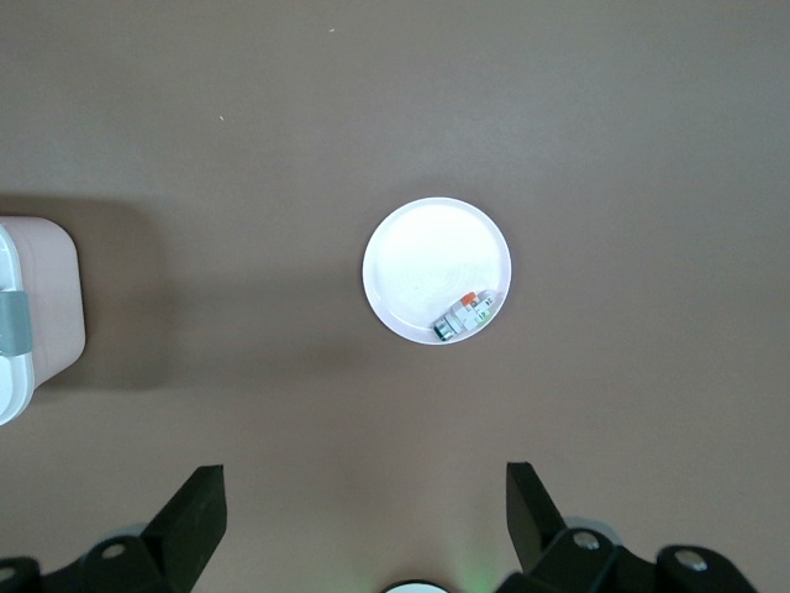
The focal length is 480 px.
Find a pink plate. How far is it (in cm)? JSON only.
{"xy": [433, 255], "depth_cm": 60.6}
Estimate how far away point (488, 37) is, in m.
0.56
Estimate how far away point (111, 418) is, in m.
0.66
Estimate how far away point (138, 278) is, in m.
0.62
